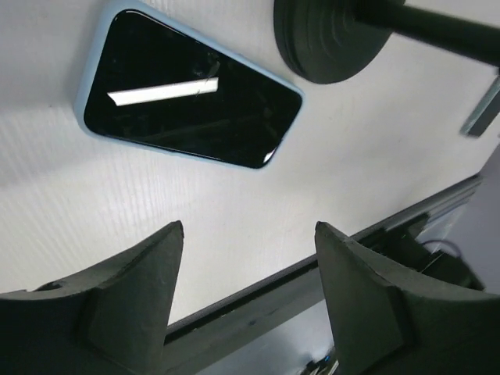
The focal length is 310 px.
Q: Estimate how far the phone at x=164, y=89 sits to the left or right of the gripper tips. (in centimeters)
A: 4.9cm left
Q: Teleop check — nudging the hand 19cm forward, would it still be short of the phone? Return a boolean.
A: False
